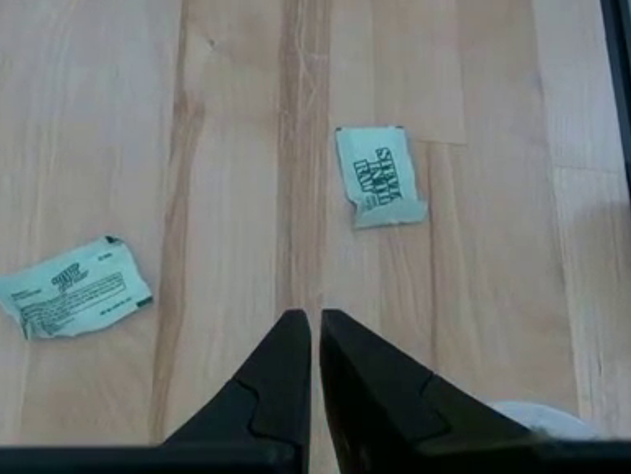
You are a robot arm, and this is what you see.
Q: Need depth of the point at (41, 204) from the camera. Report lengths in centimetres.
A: About 20.1 centimetres.
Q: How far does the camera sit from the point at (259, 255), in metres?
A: About 0.221 metres.
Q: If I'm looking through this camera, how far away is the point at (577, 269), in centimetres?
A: About 26.4 centimetres.
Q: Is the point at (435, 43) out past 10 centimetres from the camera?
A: Yes.
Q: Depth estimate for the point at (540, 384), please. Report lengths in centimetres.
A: About 24.4 centimetres.
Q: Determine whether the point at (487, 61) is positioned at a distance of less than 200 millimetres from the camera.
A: No.
